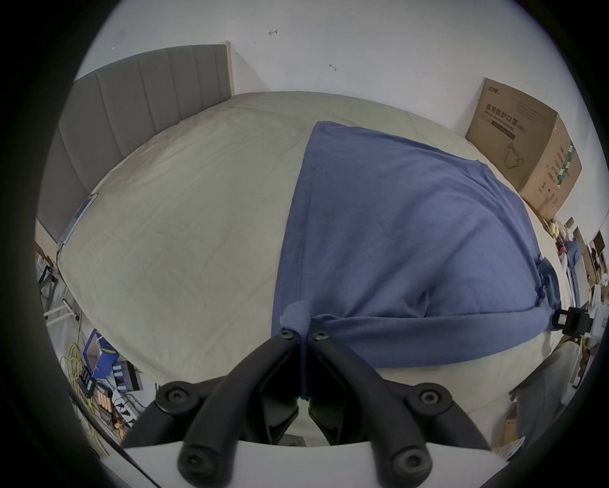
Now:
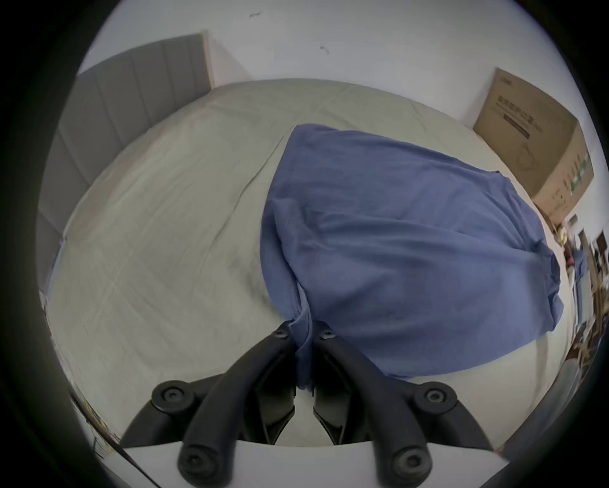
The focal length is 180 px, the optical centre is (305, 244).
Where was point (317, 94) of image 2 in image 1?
[328, 104]
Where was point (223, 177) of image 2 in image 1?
[268, 145]
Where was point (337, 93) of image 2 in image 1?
[343, 104]
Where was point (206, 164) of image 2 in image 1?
[251, 139]
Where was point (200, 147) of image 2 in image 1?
[241, 130]
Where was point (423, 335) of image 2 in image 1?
[424, 231]
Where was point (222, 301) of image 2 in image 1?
[279, 202]
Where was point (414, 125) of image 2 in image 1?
[407, 128]
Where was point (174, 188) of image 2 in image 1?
[226, 151]
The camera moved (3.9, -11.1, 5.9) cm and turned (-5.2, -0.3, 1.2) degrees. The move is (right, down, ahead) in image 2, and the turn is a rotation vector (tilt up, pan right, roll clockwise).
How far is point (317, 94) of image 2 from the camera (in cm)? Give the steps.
Match in image 1: (328, 104)
Lens distortion: too large to triangulate
Depth by eye ~ 43.2 cm
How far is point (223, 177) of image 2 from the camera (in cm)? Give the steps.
Match in image 1: (268, 145)
Lens distortion: too large to triangulate
Depth by eye ~ 20.9 cm
